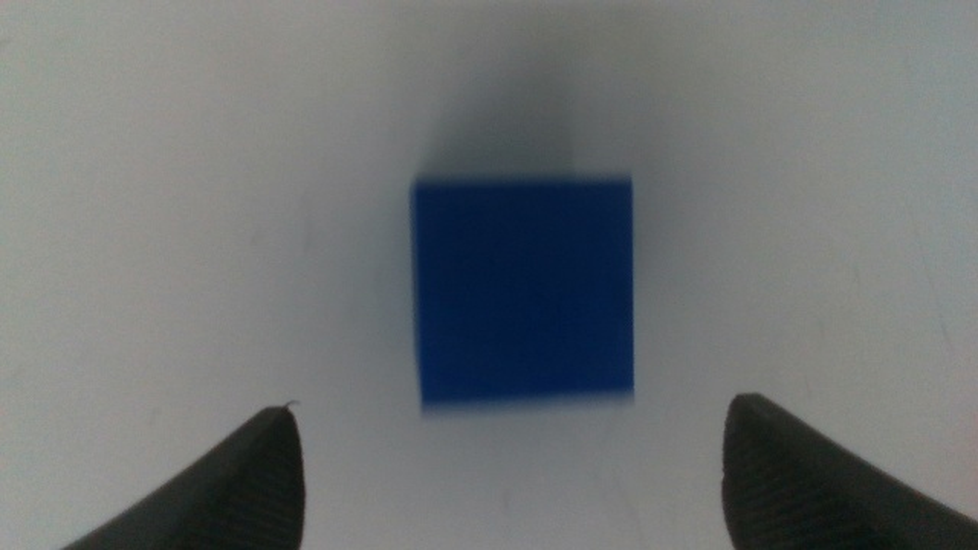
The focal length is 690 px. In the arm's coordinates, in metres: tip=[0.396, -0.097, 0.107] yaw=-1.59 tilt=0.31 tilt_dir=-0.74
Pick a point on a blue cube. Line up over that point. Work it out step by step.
Blue cube: pixel (524, 291)
Spot straight below the gripper: (468, 386)
Offset right in the picture ≈ 0.015 m
Offset up in the picture ≈ 0.021 m
Picture right, in the arm's axes = (cos(yaw), sin(yaw)) = (cos(-1.59), sin(-1.59)) = (-0.019, -1.000)
Picture up, in the arm's axes = (-sin(yaw), cos(yaw)) = (1.000, -0.019)
Move = offset right · picture right + offset up · picture up = 0.015 · (-0.019, -1.000) + 0.021 · (1.000, -0.019) = (0.021, -0.015) m
Target = tip + move = (0.396, -0.097) + (0.021, -0.015) = (0.417, -0.112) m
Length of the move = √(0.021² + (-0.015)²) = 0.026 m
Lined up to begin with (within 0.02 m)? 0.026 ≥ 0.02, so no
